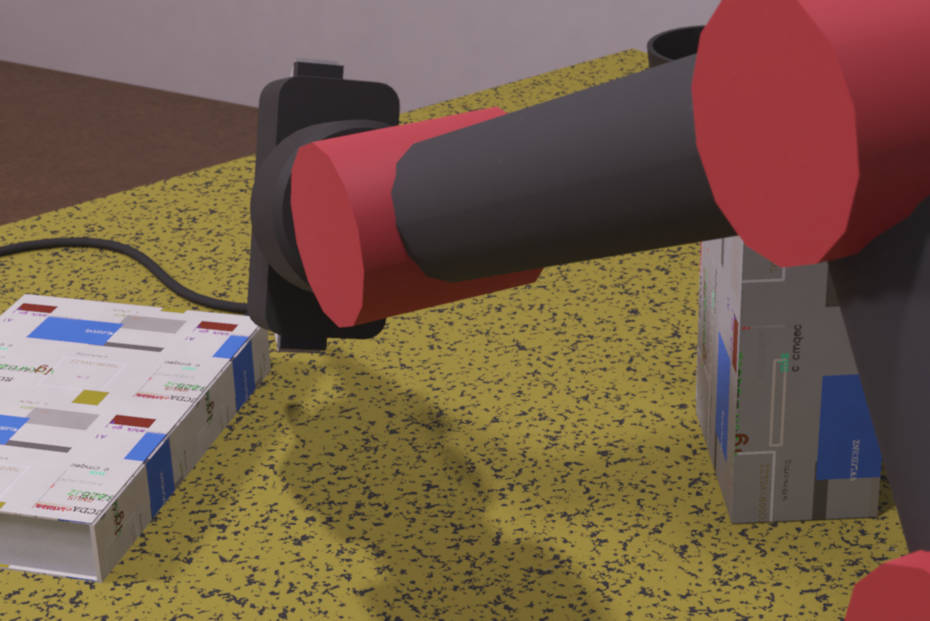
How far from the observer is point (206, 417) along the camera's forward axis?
2.658ft

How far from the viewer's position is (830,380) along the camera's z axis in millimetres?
720

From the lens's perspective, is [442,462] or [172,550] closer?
[172,550]

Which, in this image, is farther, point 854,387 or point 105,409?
point 105,409

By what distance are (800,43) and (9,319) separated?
1.914 ft

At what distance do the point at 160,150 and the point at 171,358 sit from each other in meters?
2.962

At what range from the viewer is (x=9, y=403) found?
0.801 meters

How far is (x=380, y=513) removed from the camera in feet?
2.503

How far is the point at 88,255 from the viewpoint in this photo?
1013mm

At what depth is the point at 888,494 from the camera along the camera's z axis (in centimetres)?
76.5

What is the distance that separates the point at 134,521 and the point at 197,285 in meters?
0.247

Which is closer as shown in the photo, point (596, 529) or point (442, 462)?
point (596, 529)

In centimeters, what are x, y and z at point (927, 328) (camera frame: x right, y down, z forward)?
(9.6, 0.4, 37.9)

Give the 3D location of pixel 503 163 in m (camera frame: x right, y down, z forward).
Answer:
(0.011, -0.041, 0.507)

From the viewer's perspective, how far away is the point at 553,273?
0.974 metres

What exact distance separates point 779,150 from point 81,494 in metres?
0.420

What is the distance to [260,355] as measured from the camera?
0.867 metres
